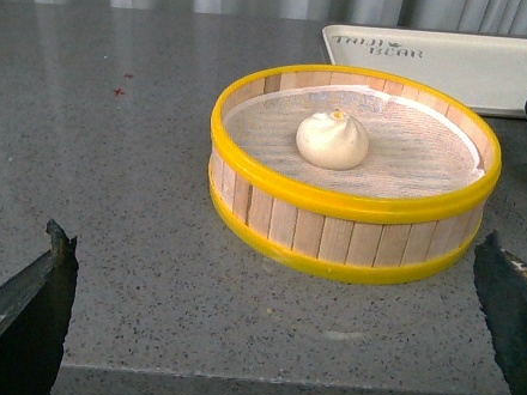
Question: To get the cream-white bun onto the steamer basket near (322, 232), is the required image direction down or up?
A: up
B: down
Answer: B

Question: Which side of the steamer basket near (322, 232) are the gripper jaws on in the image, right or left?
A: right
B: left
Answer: B

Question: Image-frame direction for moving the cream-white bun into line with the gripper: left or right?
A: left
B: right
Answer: A

